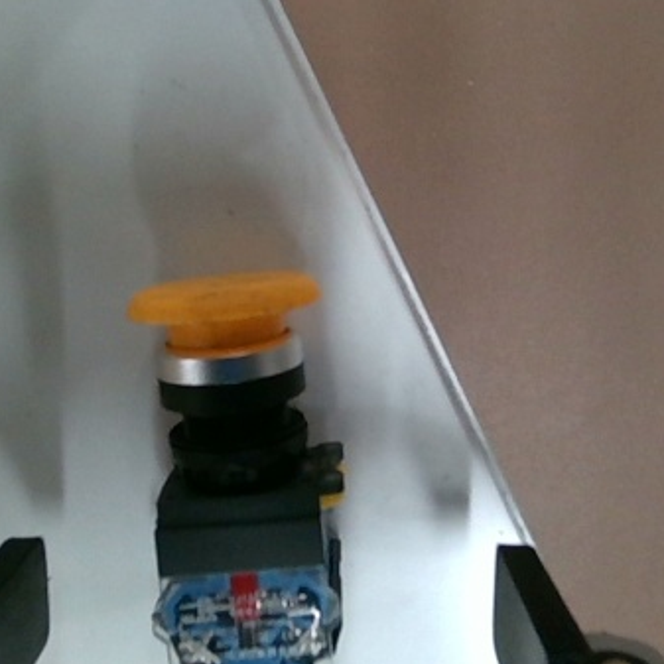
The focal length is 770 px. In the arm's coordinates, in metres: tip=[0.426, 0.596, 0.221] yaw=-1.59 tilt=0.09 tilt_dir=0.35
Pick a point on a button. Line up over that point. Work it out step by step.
Button: at (235, 469)
Going straight down, the gripper lands at: (277, 562)
Gap right in the picture ≈ -0.007 m
Gap up in the picture ≈ 0.024 m
Picture right, in the arm's axes = (cos(yaw), sin(yaw)) = (cos(-1.59), sin(-1.59)) = (-0.019, -1.000)
Picture up, in the arm's axes = (-sin(yaw), cos(yaw)) = (1.000, -0.019)
Move = gap right × picture right + gap up × picture up = -0.007 × (-0.019, -1.000) + 0.024 × (1.000, -0.019) = (0.024, 0.007) m
New position = tip + move = (0.426, 0.596) + (0.024, 0.007) = (0.450, 0.603) m
Length of the move = √(0.024² + 0.007²) = 0.025 m
Lined up to begin with (within 0.02 m)? 0.025 ≥ 0.02, so no
